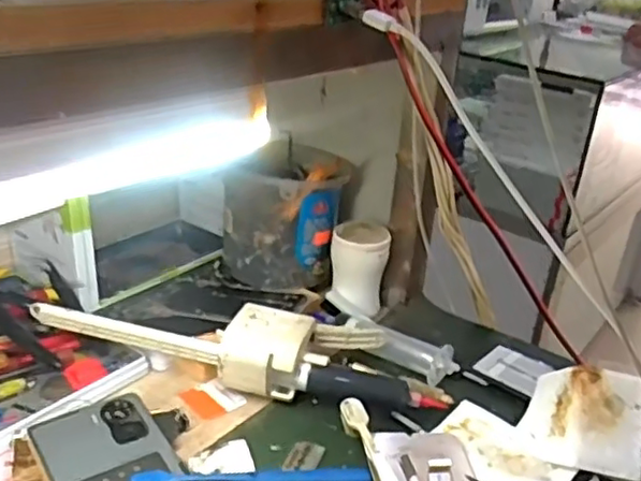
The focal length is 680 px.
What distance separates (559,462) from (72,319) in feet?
1.267

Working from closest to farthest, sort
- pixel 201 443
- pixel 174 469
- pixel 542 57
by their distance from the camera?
pixel 174 469, pixel 201 443, pixel 542 57

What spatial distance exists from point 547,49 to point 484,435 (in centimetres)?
166.1

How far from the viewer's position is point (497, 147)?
1279mm

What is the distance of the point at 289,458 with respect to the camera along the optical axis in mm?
474

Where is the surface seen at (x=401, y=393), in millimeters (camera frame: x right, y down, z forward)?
(61, 115, 507)

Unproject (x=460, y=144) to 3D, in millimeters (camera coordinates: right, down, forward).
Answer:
(276, -190, 1344)

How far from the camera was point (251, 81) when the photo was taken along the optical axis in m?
0.394

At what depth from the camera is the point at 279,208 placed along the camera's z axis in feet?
2.043

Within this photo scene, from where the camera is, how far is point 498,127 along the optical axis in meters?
1.261

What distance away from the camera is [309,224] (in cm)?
63.4

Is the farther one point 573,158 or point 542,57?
point 542,57

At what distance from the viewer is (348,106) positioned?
67.8cm

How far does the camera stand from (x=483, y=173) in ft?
4.045

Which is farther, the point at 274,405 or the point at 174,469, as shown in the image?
the point at 274,405

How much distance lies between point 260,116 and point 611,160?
43.49 inches

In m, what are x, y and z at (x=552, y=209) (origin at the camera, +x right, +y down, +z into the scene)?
(0.414, -0.055, 1.201)

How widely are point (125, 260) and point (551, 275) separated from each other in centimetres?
81.0

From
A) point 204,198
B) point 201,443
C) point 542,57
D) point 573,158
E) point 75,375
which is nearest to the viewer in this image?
point 201,443

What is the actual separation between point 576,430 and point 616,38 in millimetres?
1502

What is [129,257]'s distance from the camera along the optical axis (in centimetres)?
73.0

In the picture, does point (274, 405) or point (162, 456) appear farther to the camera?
point (274, 405)

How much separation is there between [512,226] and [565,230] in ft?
0.306
